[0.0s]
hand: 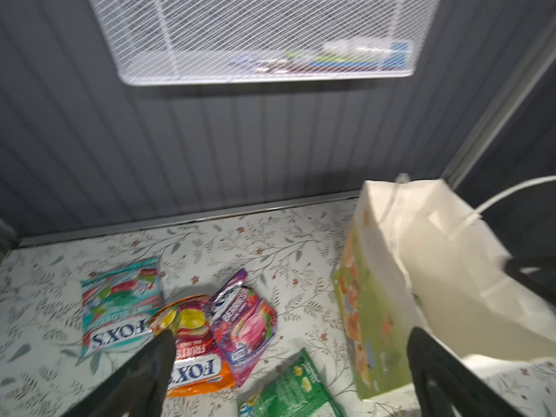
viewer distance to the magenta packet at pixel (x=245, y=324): 39.7 cm.
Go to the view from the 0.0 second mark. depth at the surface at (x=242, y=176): 58.4 cm.
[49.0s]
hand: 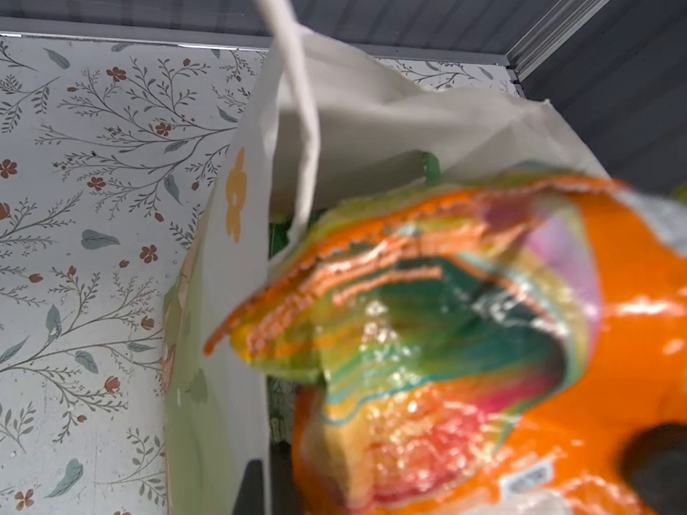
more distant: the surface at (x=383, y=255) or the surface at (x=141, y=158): The surface at (x=141, y=158).
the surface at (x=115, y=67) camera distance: 36.7 cm.
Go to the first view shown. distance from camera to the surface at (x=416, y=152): 63.4 cm.
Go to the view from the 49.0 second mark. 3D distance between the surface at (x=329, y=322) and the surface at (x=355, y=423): 1.7 cm.
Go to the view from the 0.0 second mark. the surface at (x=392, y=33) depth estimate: 31.1 cm.
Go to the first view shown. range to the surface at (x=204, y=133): 48.5 cm.
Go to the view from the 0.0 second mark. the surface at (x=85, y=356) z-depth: 42.1 cm.
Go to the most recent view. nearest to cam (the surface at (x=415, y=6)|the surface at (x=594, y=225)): The surface at (x=594, y=225).
